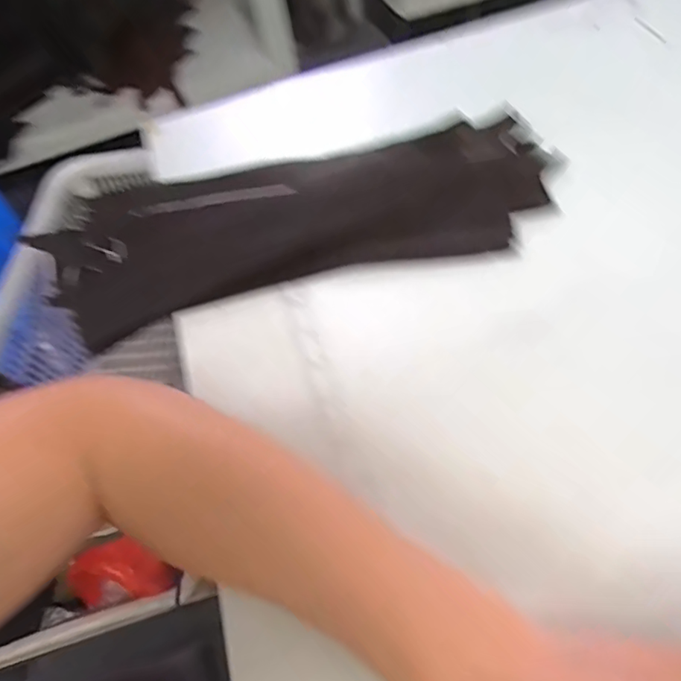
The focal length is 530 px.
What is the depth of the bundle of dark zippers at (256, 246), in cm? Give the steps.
Endpoints: (57, 284), (548, 158)
True span ~ 34.6 cm
Span in pixels = sqrt((548 - 57)**2 + (284 - 158)**2) = 507 px
Depth = focal length * true span / span in pixels = 530 * 34.6 / 507 = 36.2 cm
